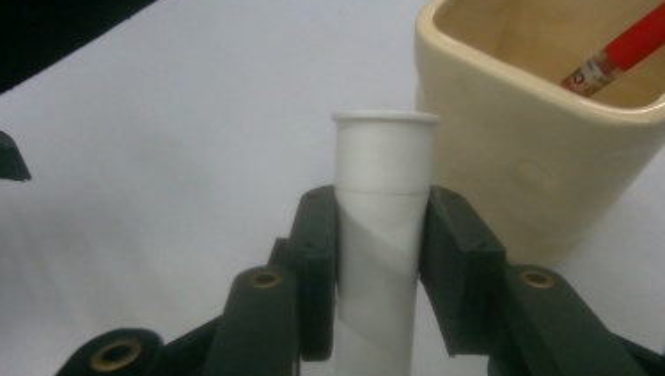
Let me know the depth of the red pen at (644, 32). Tell me briefly.
About 4.8 inches from the camera.
the spot at pixel (220, 293) vs the white tube at (380, 217), which is further away
Answer in a sentence.
The more distant is the spot at pixel (220, 293).
What depth would a depth sensor at the camera report for the cup at (538, 164)? Answer in a sentence.
That's 4.8 inches.
Is the spot at pixel (352, 215) or is the spot at pixel (336, 75) the farther one from the camera? Tell me briefly.
The spot at pixel (336, 75), I'd say.
Please determine how far apart the spot at pixel (220, 293) and the cup at (538, 164) are. Answer in a sentence.
That's roughly 6.7 inches.
Tell me how far it is between the spot at pixel (511, 80) and the spot at pixel (336, 75). Tell me briefly.
roughly 7.7 inches
How long would a straight line from the white tube at (380, 217) to the spot at pixel (332, 144) be? Tell me briefly.
Roughly 7.1 inches.
